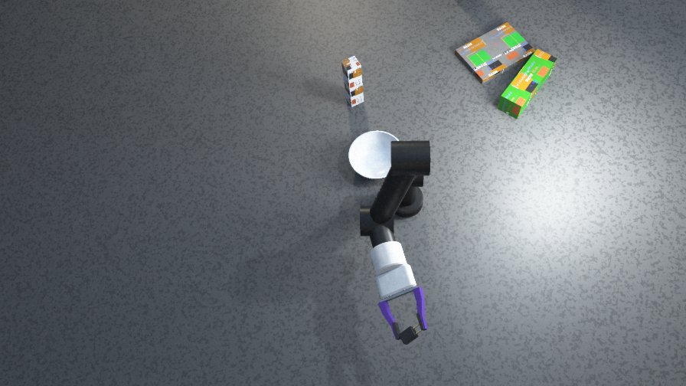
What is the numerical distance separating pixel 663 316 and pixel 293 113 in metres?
1.13

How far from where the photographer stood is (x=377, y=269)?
1205mm

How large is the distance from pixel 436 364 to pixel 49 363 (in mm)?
984

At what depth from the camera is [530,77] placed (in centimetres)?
157.2

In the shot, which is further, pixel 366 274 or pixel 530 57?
pixel 530 57

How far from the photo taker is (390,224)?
1238 mm

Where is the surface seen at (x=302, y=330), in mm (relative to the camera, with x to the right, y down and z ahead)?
(-104, 348, 1373)

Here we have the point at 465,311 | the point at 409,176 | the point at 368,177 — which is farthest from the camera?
the point at 368,177

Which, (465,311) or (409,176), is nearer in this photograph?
(409,176)

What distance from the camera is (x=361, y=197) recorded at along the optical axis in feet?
4.99

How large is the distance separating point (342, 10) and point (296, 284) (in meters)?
0.96

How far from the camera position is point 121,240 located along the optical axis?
5.010 feet

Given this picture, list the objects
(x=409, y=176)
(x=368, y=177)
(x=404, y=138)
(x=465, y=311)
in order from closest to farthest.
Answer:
(x=409, y=176)
(x=465, y=311)
(x=368, y=177)
(x=404, y=138)

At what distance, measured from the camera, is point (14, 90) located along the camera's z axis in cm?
180.4

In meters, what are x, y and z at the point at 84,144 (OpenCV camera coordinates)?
(-0.803, -0.151, 1.684)

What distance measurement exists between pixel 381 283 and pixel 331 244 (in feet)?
0.96

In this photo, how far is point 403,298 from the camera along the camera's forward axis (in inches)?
54.62

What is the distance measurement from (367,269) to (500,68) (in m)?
0.74

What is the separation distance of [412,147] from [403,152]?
21 millimetres

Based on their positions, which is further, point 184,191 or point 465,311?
point 184,191

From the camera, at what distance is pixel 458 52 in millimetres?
1688

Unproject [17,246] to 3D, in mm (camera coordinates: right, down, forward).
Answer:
(-930, 154, 1546)

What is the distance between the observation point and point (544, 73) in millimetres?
1574
